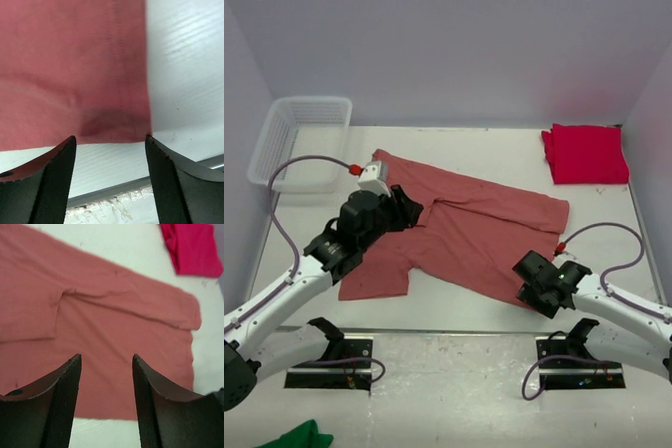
distance from the salmon shirt seen at [53, 70] to the surface at [88, 31] is roughly 0.04 meters
The distance separating the surface at [195, 193] and the surface at [73, 119] is roughly 0.11 meters.
Of the surface at [80, 89] and the surface at [88, 31], the one farther from the camera is the surface at [80, 89].
Going straight from the surface at [8, 161] to the surface at [80, 89] covers 0.12 meters.
The distance from the camera to the surface at [8, 161] is 0.19 meters.
